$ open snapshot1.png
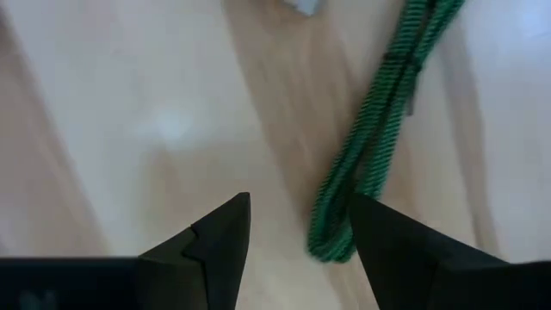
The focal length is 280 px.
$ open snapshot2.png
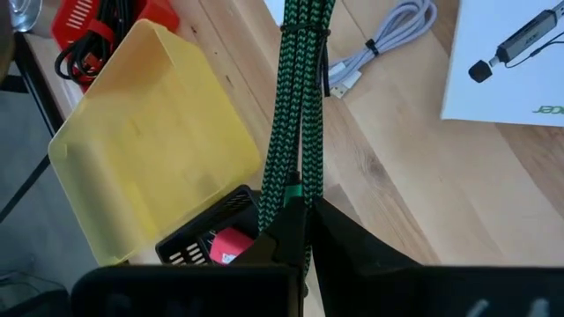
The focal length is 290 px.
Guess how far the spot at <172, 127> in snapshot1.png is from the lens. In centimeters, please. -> 12.9 cm
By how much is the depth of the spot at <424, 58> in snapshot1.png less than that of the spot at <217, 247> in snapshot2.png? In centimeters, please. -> 18.3 cm
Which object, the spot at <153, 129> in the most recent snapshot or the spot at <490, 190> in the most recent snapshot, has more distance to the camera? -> the spot at <153, 129> in the most recent snapshot
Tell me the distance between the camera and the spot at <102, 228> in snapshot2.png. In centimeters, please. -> 37.9 cm
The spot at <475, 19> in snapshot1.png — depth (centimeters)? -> 13.3 cm
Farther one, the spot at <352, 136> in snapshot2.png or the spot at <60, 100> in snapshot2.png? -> the spot at <60, 100> in snapshot2.png
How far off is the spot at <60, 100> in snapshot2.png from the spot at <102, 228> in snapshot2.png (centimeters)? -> 24.4 cm
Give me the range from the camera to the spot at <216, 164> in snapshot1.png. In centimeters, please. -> 13.3 cm
